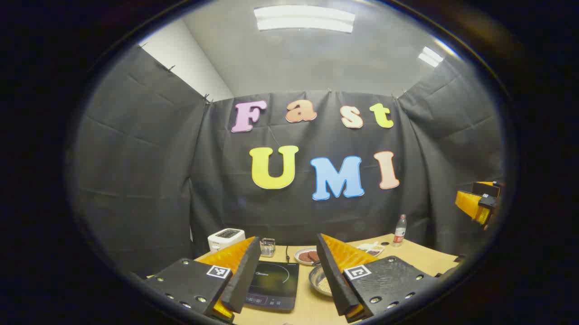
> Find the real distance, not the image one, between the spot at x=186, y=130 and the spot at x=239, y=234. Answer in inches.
That's roughly 40.4 in.
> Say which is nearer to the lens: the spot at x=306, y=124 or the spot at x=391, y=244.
The spot at x=391, y=244 is closer to the camera.
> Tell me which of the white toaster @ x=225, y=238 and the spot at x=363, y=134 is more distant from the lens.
The spot at x=363, y=134, I'd say.
